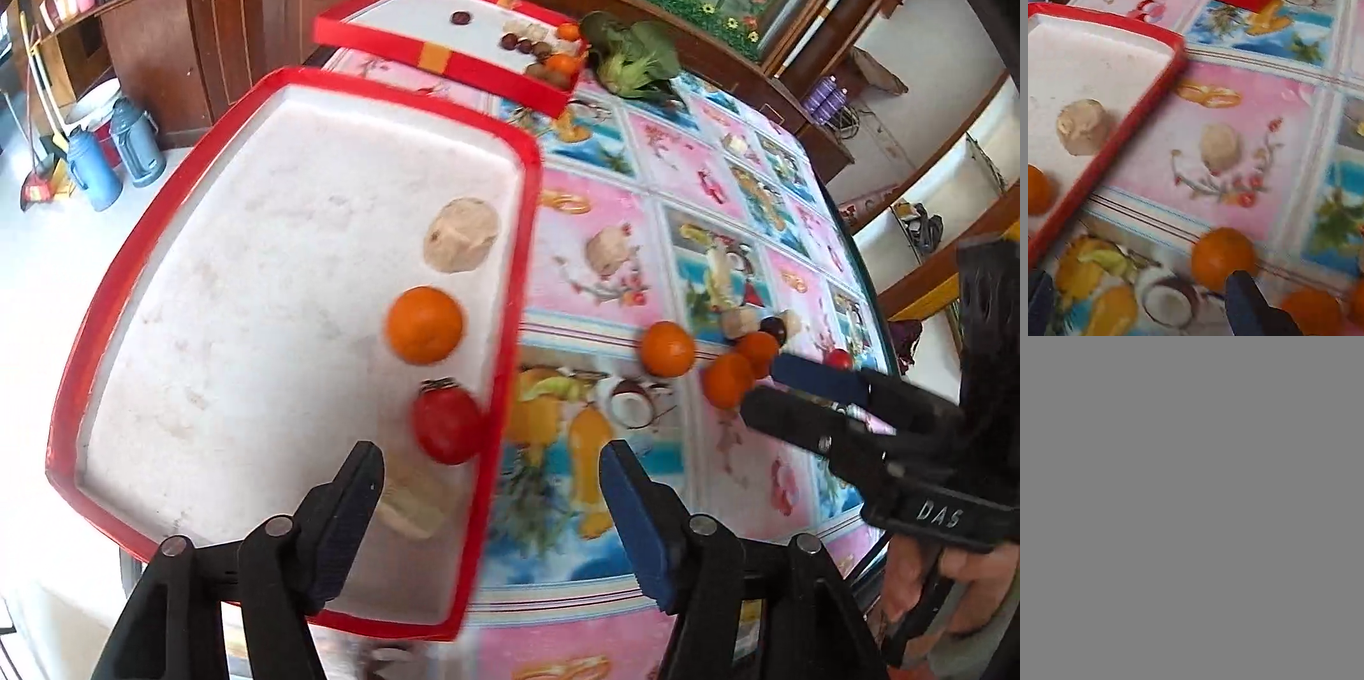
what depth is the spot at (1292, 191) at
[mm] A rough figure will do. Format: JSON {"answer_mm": 213}
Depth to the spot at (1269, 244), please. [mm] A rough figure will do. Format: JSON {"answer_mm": 199}
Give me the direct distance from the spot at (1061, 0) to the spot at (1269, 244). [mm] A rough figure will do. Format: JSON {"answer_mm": 1701}
